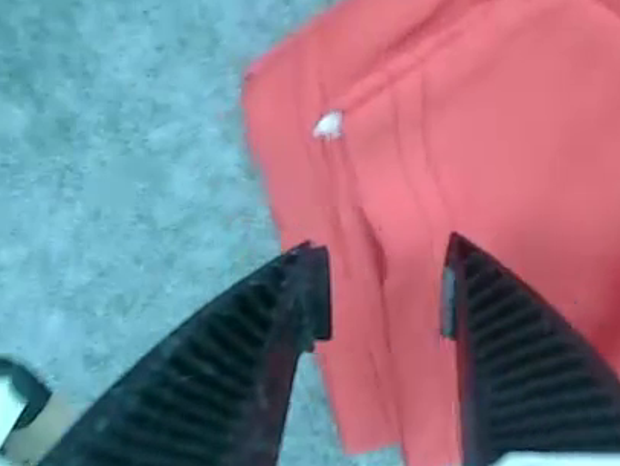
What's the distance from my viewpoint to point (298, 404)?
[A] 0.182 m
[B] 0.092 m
[A] 0.182 m
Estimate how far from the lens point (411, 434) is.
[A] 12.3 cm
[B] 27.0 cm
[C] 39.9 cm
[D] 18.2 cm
[D] 18.2 cm
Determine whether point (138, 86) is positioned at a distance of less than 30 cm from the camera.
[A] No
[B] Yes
[B] Yes
